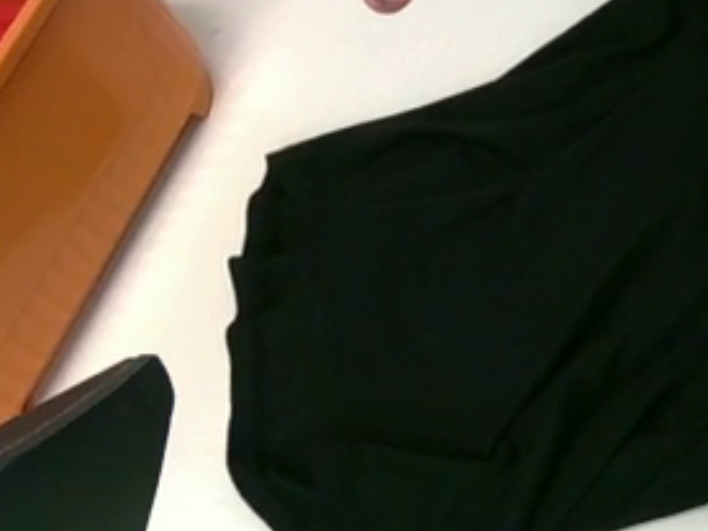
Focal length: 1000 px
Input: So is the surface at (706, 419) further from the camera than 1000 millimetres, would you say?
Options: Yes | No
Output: No
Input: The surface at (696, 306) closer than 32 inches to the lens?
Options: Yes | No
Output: Yes
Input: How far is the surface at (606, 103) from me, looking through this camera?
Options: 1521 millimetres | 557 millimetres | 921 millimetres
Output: 557 millimetres
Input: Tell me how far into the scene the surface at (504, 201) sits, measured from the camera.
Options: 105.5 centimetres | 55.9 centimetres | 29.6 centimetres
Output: 55.9 centimetres
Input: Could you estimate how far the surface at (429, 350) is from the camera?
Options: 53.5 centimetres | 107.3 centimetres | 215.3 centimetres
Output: 53.5 centimetres
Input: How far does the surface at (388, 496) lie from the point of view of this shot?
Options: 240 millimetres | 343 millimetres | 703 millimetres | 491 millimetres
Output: 491 millimetres
